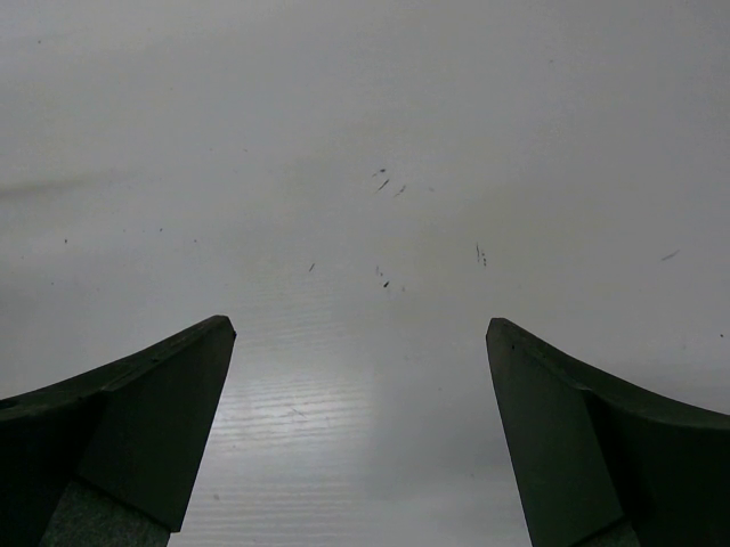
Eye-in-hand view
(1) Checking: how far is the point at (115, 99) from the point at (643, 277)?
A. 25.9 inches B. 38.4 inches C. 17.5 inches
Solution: C.
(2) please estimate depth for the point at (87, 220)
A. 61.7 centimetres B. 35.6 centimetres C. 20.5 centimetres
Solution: B.
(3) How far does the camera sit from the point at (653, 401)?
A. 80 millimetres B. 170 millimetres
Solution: A.
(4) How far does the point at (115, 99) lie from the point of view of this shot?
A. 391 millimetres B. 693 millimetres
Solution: A.
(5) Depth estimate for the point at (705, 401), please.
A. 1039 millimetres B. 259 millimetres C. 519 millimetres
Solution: B.
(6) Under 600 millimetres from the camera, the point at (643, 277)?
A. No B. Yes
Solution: B.
